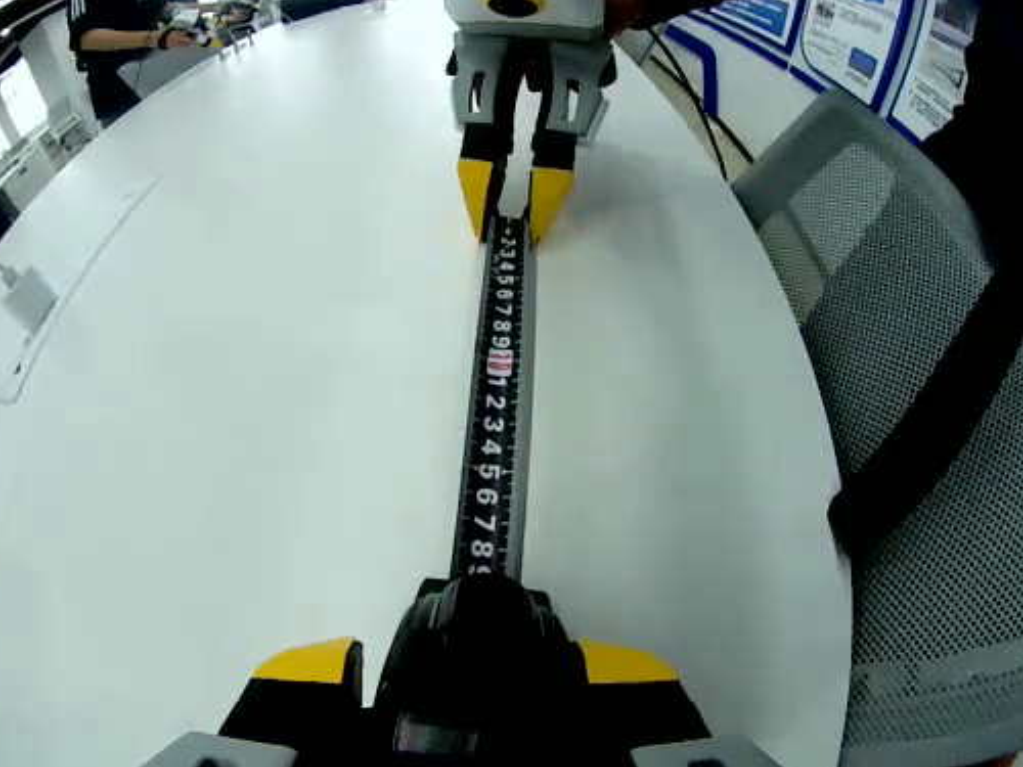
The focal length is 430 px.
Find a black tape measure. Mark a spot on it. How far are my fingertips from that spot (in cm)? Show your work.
Where the fingertips would meet: at (493, 650), depth ≈ 11.6 cm
Black tape measure: at (494, 491), depth ≈ 17.5 cm
Forward = object depth - fingertip depth = 17.5 - 11.6 = 5.9 cm
Right of the fingertips ≈ 0.2 cm
Down from the fingertips ≈ -4.1 cm
Distance = √(forward² + right² + down²) = √(5.9² + 0.2² + (-4.1)²) = 7.2 cm
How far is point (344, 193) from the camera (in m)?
0.27
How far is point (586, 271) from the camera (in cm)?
23.4
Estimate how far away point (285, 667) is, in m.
0.08
